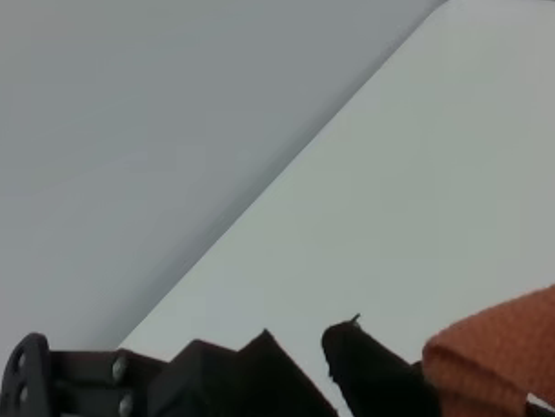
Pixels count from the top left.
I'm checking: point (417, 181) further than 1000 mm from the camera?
No.

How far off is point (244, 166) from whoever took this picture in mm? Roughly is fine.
728

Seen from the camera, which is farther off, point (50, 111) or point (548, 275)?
point (50, 111)

